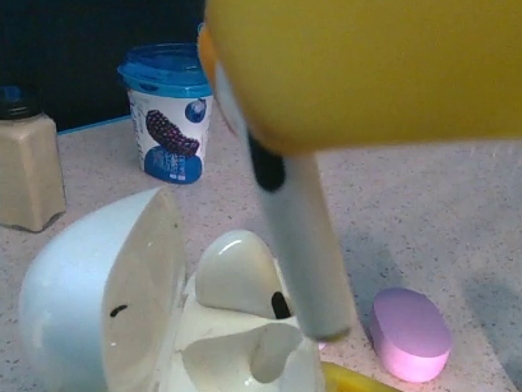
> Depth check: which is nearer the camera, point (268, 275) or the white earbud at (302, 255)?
the white earbud at (302, 255)
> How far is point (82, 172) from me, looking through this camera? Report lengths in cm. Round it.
48 cm
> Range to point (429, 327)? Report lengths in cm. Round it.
29 cm
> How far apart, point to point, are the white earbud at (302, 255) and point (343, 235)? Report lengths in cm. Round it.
37 cm
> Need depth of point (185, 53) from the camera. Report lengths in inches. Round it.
18 in
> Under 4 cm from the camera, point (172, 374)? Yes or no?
no
